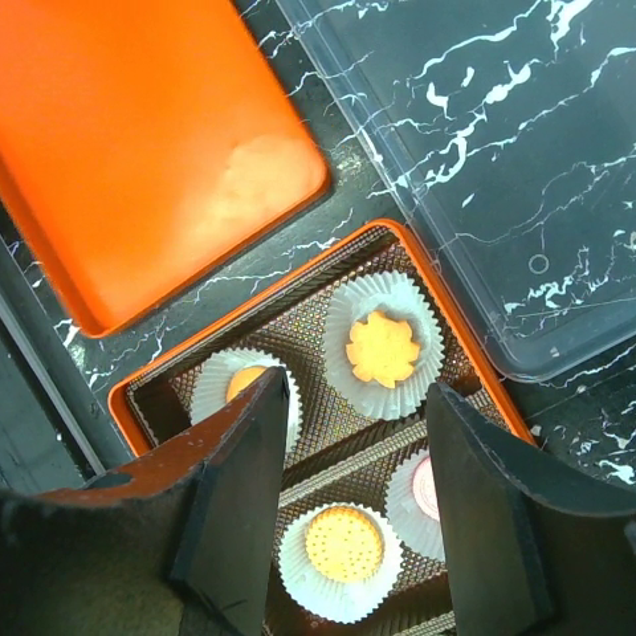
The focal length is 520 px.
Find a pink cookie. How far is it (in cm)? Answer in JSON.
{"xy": [422, 490], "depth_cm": 29.7}
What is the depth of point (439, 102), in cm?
29.9
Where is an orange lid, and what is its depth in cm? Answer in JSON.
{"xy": [142, 142], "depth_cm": 33.7}
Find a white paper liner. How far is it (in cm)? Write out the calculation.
Position in the image: (330, 599)
Edges: (298, 518), (382, 601)
Apparent size = sqrt((382 - 298)**2 + (601 - 518)**2) = 118 px
Physical size ~ 7.0 cm
Depth = focal length * physical size / apparent size = 520 * 7.0 / 118 = 30.8 cm
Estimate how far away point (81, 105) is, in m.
0.343
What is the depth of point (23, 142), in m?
0.355
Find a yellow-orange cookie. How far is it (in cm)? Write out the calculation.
Position in the image: (345, 546)
Edges: (306, 544), (382, 544)
Apparent size = 382 - 306 = 76 px
Physical size ~ 4.8 cm
Depth = focal length * physical size / apparent size = 520 * 4.8 / 76 = 32.8 cm
